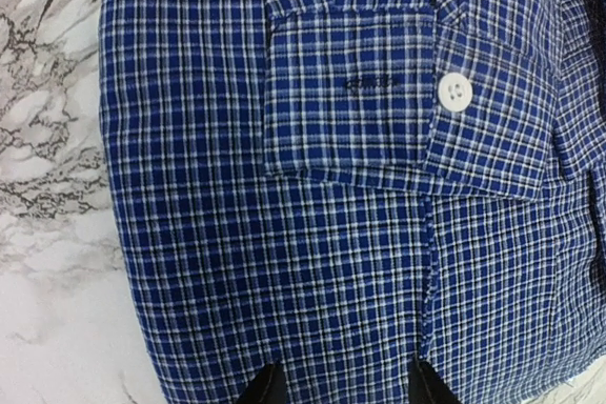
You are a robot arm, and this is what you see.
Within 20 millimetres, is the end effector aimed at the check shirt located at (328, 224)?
No
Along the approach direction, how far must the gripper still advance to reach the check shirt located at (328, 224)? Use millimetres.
39 millimetres from the fingertips.
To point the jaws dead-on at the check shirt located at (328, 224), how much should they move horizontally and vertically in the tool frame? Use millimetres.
You'd move 6 millimetres to the left and 30 millimetres up.
